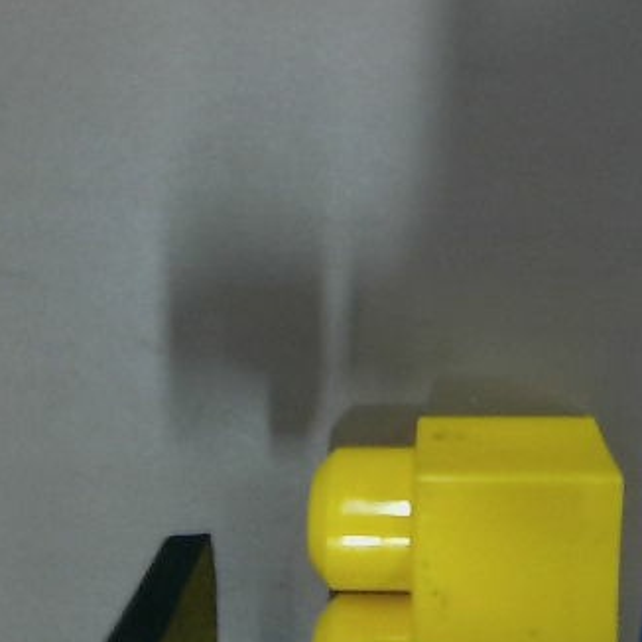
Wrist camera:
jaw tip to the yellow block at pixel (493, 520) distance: 0.006 m
